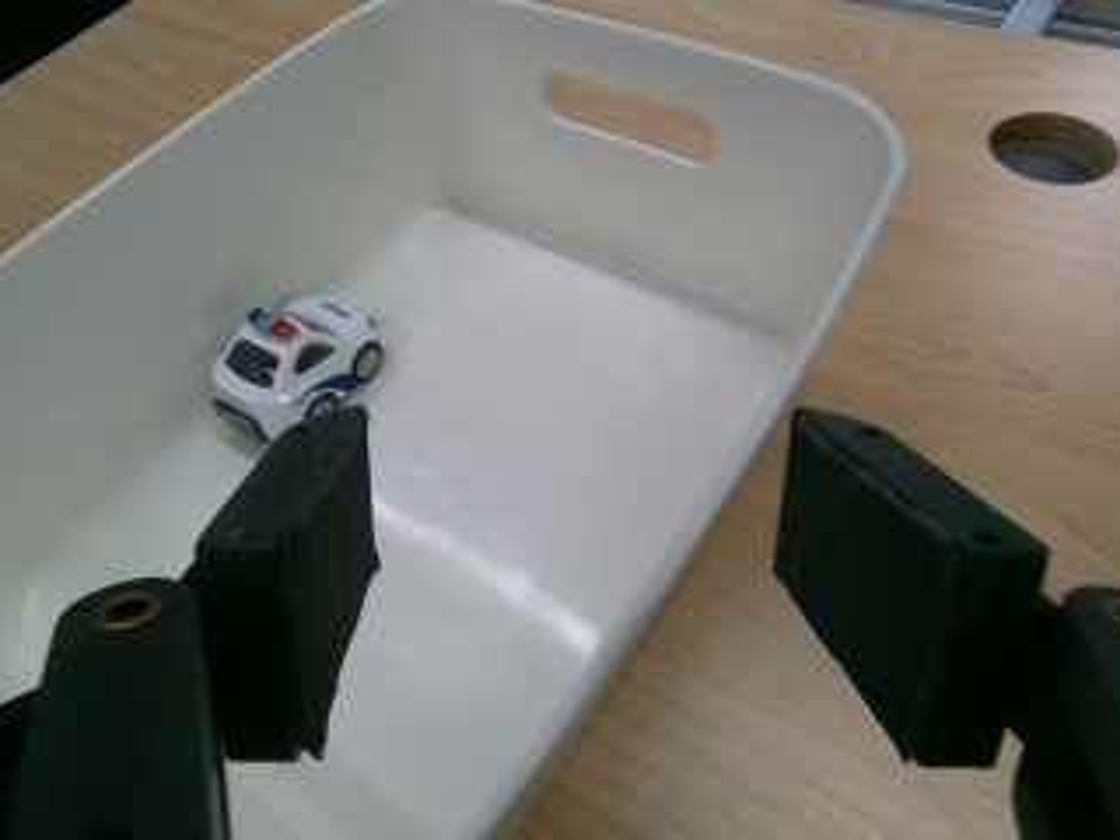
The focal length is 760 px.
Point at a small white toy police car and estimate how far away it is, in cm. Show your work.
Location: (302, 355)
Edges: (215, 397), (372, 319)
Span in the image = sqrt((372 - 215)^2 + (397 - 319)^2) = 175 px
Physical span: about 6.2 cm
Distance = focal length * physical span / span in the image = 760 * 6.2 / 175 = 26.9 cm
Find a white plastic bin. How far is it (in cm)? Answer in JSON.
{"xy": [600, 281], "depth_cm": 30.9}
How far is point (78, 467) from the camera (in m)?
0.258
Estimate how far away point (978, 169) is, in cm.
32.4
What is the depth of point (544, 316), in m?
0.302
